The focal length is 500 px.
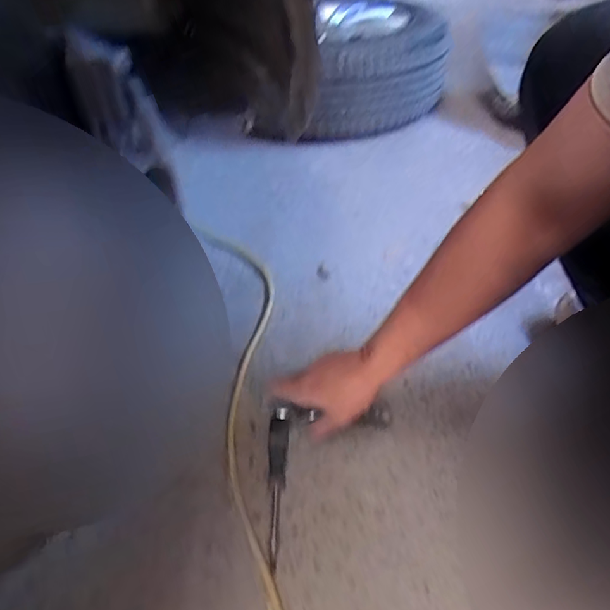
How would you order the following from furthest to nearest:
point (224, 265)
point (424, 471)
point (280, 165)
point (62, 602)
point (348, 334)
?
point (280, 165) → point (224, 265) → point (348, 334) → point (424, 471) → point (62, 602)

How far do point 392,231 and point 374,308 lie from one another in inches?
10.26

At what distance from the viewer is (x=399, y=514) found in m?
0.557

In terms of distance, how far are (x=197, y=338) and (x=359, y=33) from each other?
888 mm

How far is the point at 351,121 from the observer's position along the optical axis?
45.79 inches

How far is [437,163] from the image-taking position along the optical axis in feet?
3.842

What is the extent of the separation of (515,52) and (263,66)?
0.793 metres

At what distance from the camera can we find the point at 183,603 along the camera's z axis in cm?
49.9

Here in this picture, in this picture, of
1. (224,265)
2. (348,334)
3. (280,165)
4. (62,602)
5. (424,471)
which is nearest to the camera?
(62,602)

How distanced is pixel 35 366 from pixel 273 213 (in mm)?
580

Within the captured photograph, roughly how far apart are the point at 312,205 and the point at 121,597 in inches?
30.66

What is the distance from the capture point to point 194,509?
570mm

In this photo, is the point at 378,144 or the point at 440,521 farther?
the point at 378,144

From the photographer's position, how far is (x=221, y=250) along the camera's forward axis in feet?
2.982

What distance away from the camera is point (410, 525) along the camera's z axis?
0.547 metres

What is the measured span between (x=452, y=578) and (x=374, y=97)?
3.259ft

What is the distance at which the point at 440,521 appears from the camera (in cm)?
54.7

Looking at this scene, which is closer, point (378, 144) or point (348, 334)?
point (348, 334)

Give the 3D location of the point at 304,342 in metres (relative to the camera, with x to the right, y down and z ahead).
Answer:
(-0.001, 0.057, 0.764)

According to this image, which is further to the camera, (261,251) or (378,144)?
(378,144)

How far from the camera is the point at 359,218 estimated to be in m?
1.040

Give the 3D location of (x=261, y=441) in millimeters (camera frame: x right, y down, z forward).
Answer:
(-54, 169, 617)

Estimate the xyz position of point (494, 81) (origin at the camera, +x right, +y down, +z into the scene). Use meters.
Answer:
(0.517, -0.608, 1.361)
